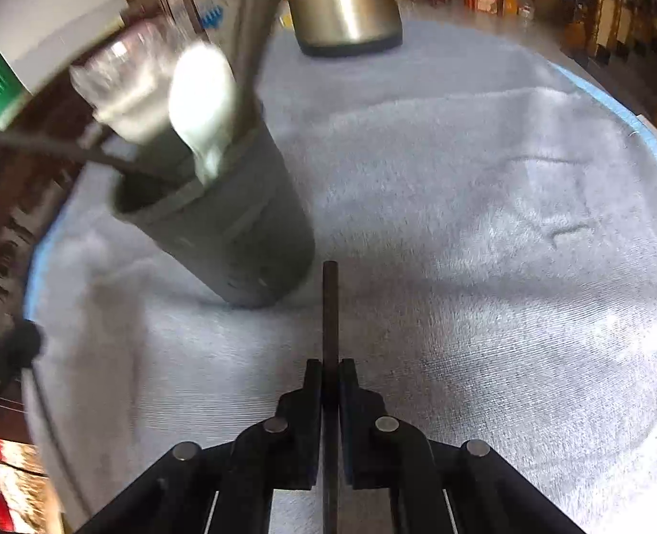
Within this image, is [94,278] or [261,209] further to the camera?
[94,278]

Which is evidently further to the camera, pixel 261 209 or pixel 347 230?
pixel 347 230

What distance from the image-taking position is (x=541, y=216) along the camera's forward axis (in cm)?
16.4

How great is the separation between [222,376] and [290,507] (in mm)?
86

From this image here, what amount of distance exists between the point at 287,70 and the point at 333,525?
454mm

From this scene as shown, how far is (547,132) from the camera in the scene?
199mm

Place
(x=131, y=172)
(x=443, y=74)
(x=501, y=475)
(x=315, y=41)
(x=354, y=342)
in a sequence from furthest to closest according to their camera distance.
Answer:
(x=315, y=41) > (x=443, y=74) > (x=354, y=342) > (x=131, y=172) > (x=501, y=475)

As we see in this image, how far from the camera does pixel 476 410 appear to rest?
123 millimetres

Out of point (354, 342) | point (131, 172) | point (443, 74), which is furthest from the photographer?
point (443, 74)

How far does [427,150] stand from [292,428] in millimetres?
212

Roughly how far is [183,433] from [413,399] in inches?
5.40

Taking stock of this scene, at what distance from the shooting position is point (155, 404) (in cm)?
15.5

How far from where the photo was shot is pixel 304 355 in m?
0.154

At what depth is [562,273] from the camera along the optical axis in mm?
143

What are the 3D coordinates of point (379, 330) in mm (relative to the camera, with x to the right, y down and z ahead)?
(27, 34, 153)

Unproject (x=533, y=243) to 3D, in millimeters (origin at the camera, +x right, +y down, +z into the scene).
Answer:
(132, -18, 157)

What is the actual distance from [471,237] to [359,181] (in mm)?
88

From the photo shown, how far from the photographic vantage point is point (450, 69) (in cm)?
27.4

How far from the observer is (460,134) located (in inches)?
8.37

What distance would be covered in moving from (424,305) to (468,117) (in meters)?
0.189

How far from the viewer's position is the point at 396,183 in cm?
19.9

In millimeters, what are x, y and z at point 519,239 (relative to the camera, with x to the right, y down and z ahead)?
(123, -20, 160)

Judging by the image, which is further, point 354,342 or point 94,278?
point 94,278
